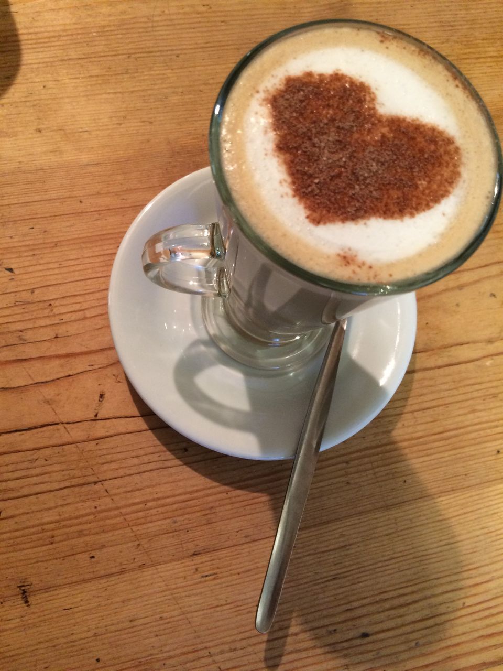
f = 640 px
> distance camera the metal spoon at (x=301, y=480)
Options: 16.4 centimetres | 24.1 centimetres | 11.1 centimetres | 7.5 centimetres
24.1 centimetres
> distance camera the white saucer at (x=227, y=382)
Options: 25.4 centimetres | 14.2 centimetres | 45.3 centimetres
25.4 centimetres
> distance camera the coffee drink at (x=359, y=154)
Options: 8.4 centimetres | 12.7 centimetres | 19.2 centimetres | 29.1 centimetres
19.2 centimetres
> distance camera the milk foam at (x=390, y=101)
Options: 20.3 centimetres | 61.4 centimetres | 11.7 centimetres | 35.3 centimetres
20.3 centimetres
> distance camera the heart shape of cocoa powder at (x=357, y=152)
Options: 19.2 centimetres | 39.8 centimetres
19.2 centimetres
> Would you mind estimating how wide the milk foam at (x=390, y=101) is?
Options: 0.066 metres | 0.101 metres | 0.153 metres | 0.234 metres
0.066 metres
